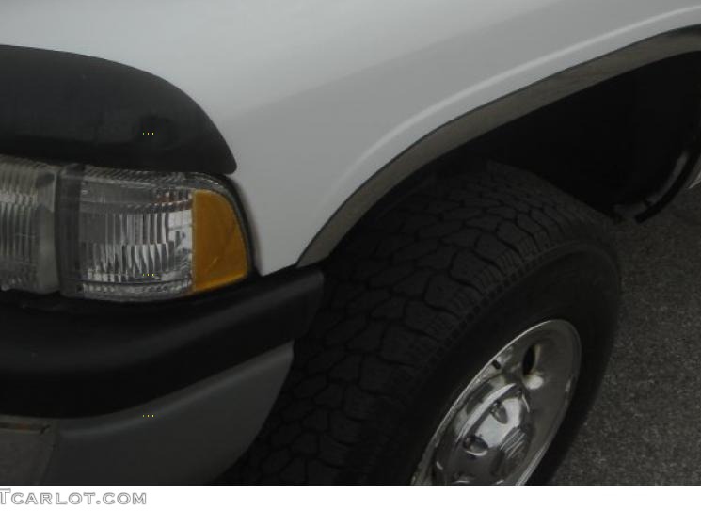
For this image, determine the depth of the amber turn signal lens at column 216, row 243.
About 5.4 feet

